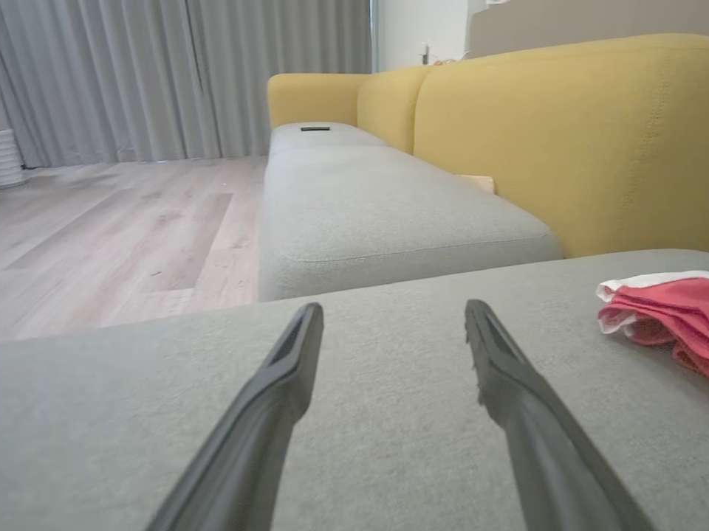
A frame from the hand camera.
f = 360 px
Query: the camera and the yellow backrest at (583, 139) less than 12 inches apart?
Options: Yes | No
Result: No
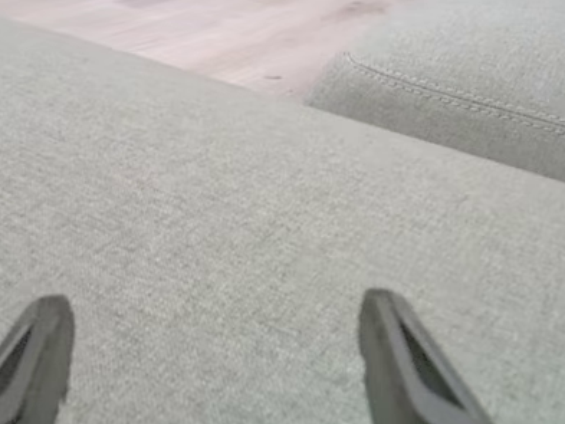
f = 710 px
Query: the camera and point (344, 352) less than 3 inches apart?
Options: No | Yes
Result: No
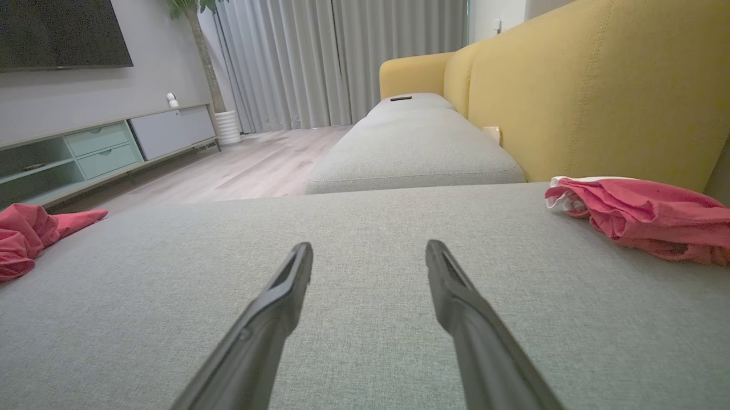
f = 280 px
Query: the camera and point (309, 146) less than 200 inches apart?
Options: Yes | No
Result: Yes
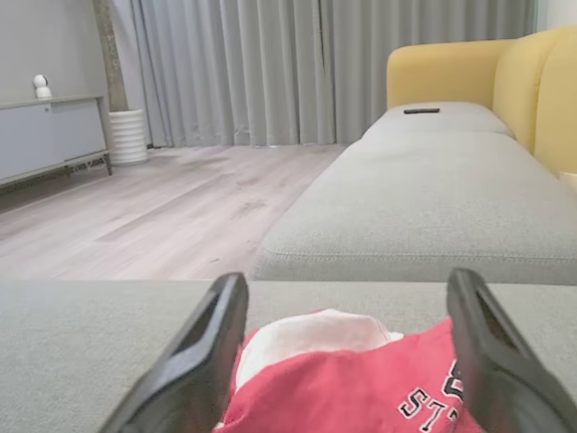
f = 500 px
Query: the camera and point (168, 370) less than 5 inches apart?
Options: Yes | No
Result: Yes
